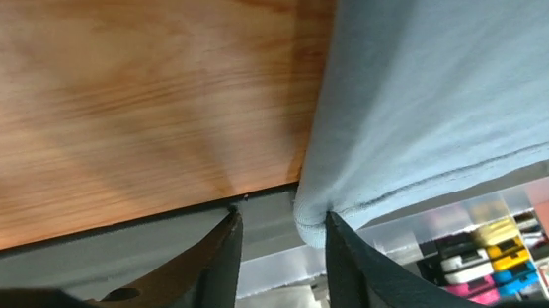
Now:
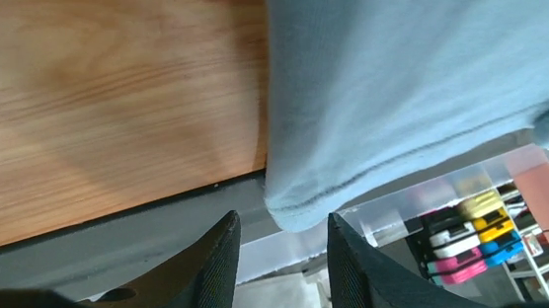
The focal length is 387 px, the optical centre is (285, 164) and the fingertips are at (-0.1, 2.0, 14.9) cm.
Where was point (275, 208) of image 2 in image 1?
[302, 223]
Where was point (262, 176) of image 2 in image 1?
[293, 189]
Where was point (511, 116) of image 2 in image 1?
[548, 144]
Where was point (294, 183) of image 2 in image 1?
[325, 197]
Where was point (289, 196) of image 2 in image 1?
[317, 212]
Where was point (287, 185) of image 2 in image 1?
[318, 199]
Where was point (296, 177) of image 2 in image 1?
[328, 191]
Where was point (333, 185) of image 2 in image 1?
[362, 201]
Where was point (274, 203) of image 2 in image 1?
[302, 216]
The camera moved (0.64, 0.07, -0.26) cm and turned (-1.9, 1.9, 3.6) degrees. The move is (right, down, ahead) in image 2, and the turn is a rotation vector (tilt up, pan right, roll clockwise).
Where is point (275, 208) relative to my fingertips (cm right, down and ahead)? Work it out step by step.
Same point in image 1: (302, 223)
Lens distortion: small
Corrected for the turn = (302, 223) rotated by (1.9, -1.9, -3.6) degrees = (292, 209)
Disparity in x = 292 - 275 = 17 px
Pixels from centre = 292 - 285 = 7 px
Depth = (focal length * move right - pixels from centre * move ahead) / disparity = (387 * 0.64 - 7 * (-0.26)) / 17 = (247.68 - (-1.82)) / 17 = 249.5 / 17 = 14.7 cm
Right of the camera = (x - centre x) * depth / focal length = (275 - 285) * 14.7 / 387 = -0.4 cm
Down from the camera = (y - centre y) * depth / focal length = (208 - 164) * 14.7 / 387 = 1.7 cm
From the fingertips = (right, down, depth) - fingertips = (-0.4, 1.7, 14.7) - (-0.1, 2.0, 14.9) = (-0.3, -0.3, -0.2) cm
Would closing now pinch that exact spot? yes
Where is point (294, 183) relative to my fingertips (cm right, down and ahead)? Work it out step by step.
Same point in image 1: (325, 197)
Lens distortion: small
Corrected for the turn = (325, 197) rotated by (1.9, -1.9, -3.6) degrees = (314, 182)
Disparity in x = 314 - 294 = 20 px
Pixels from centre = 314 - 285 = 29 px
Depth = (focal length * move right - pixels from centre * move ahead) / disparity = (387 * 0.64 - 29 * (-0.26)) / 20 = (247.68 - (-7.54)) / 20 = 255.22 / 20 = 12.8 cm
Right of the camera = (x - centre x) * depth / focal length = (294 - 285) * 12.8 / 387 = 0.3 cm
Down from the camera = (y - centre y) * depth / focal length = (183 - 164) * 12.8 / 387 = 0.6 cm
From the fingertips = (right, down, depth) - fingertips = (0.3, 0.6, 12.8) - (-0.1, 2.0, 14.9) = (0.4, -1.4, -2.1) cm
Would closing now pinch that exact spot? no
